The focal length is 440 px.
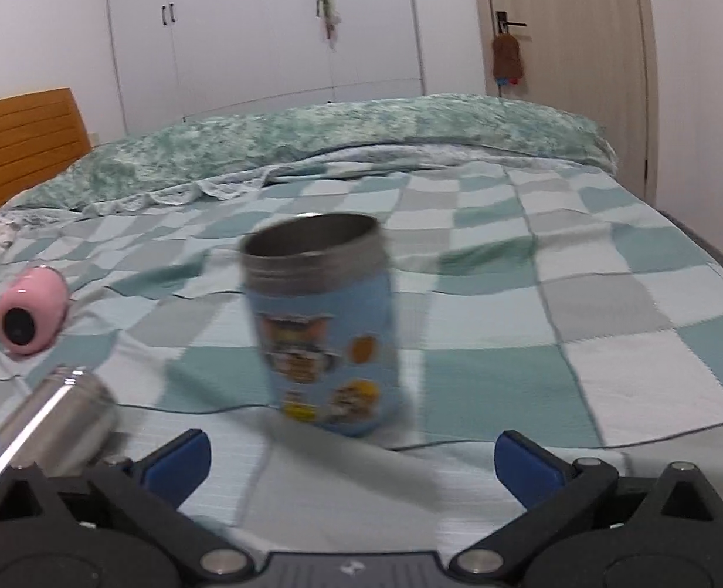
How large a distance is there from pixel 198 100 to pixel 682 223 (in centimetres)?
257.5

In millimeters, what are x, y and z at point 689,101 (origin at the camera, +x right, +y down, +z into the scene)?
(1503, -927, 1439)

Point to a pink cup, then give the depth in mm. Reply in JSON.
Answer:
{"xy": [31, 318], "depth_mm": 377}

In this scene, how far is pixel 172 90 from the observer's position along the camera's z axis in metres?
2.095

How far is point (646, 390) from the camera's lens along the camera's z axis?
0.735 ft

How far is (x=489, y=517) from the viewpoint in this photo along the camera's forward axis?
0.553ft

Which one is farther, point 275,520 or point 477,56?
point 477,56

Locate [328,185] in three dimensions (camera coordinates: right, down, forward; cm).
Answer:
(-6.6, -21.8, 85.4)

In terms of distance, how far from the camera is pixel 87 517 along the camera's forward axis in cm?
7.2

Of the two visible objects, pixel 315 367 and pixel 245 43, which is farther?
pixel 245 43

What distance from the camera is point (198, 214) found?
2.733 ft

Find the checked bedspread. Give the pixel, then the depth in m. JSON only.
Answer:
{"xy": [617, 318], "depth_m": 0.300}

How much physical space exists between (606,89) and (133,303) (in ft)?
7.272

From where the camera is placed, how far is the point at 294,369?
218 millimetres

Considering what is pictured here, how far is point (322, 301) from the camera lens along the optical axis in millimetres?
201

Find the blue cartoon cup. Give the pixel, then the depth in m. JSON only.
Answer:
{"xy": [327, 330], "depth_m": 0.206}

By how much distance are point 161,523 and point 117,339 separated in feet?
1.243

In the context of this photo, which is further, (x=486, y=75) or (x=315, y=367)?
(x=486, y=75)

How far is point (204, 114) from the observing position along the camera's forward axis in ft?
7.024

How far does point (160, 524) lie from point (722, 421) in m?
0.274
